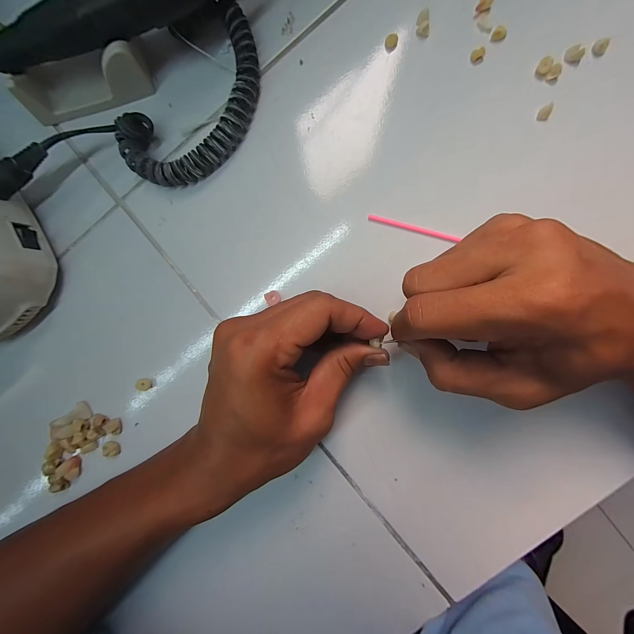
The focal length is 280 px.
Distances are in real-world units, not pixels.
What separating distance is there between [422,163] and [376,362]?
0.325 meters

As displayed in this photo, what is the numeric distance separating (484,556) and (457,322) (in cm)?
21.7

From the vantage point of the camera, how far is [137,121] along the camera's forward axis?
193 mm

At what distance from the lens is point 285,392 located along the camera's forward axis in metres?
0.149

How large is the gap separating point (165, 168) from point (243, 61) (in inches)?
3.57

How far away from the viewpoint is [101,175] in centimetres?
21.3

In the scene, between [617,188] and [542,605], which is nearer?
[617,188]

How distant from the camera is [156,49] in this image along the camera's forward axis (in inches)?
8.25

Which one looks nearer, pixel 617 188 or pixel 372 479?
pixel 372 479

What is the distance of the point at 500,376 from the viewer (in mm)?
141

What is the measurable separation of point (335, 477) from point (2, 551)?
0.209m

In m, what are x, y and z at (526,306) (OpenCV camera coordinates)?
(0.080, -0.004, 0.106)

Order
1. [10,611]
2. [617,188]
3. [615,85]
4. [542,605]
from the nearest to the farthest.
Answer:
[10,611]
[615,85]
[617,188]
[542,605]

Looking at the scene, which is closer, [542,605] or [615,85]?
[615,85]

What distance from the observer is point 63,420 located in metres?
0.211

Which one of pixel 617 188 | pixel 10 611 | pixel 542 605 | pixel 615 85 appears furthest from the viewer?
pixel 542 605

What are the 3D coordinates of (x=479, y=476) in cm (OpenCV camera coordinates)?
(12.9, 12.7, 22.2)

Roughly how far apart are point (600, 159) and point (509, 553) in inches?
14.17

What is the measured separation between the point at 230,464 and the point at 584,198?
0.404 m

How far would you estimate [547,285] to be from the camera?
0.103 meters

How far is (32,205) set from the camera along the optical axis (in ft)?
0.679

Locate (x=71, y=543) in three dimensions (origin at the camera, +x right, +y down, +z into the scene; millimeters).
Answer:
(-145, 134, 164)

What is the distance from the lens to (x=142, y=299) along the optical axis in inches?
13.57
